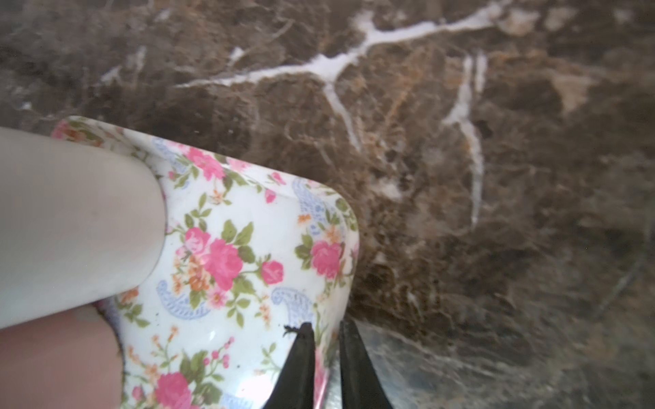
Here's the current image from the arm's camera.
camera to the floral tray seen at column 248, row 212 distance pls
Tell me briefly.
0.12 meters from the camera.
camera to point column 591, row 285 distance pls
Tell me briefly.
0.09 meters from the camera.
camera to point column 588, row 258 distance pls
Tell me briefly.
0.09 meters from the camera.
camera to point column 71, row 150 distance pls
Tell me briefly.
0.11 meters from the camera.
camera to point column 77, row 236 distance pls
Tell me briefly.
0.10 meters from the camera.
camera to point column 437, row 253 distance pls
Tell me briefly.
0.10 meters from the camera.
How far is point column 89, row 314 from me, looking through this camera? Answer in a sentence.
Point column 89, row 314 sits about 0.14 meters away.
